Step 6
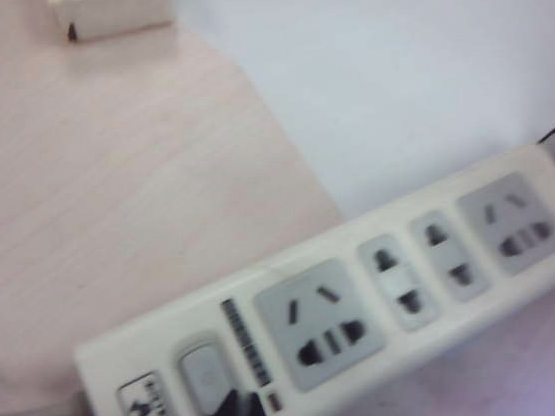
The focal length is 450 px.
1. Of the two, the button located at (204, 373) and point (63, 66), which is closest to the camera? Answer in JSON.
{"estimate": "button located at (204, 373)"}
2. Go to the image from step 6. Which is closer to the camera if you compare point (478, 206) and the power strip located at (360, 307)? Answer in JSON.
{"estimate": "power strip located at (360, 307)"}
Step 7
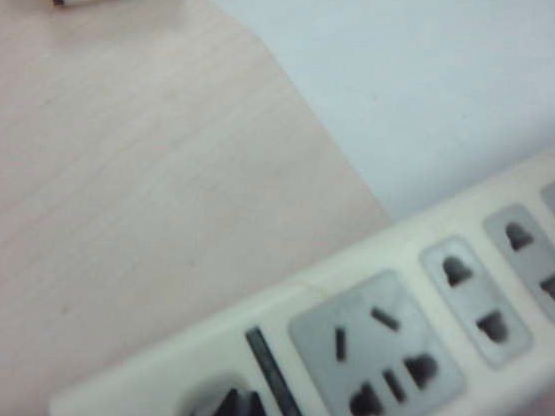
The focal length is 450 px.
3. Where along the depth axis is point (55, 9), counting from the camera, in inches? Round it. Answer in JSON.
{"estimate_in": 7}
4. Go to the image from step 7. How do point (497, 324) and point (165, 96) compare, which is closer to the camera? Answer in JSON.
{"estimate": "point (497, 324)"}
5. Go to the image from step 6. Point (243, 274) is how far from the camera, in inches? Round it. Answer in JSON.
{"estimate_in": 6}
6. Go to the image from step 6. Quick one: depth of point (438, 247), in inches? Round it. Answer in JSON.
{"estimate_in": 7}
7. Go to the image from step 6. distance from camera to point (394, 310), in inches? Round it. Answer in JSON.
{"estimate_in": 6}
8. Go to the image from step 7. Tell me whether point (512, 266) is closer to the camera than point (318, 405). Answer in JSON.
{"estimate": false}
